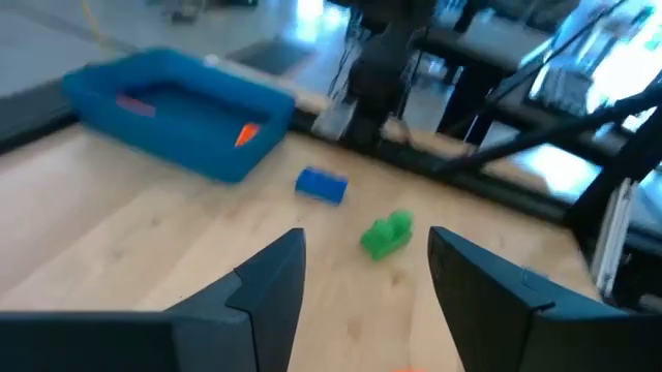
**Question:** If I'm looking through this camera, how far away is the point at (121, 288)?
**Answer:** 0.288 m.

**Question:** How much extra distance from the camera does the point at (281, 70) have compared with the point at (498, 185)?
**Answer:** 2.419 m.

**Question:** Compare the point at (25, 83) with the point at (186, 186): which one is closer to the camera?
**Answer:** The point at (186, 186).

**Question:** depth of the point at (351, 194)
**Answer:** 0.463 m.

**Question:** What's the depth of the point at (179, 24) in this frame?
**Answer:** 3.324 m.

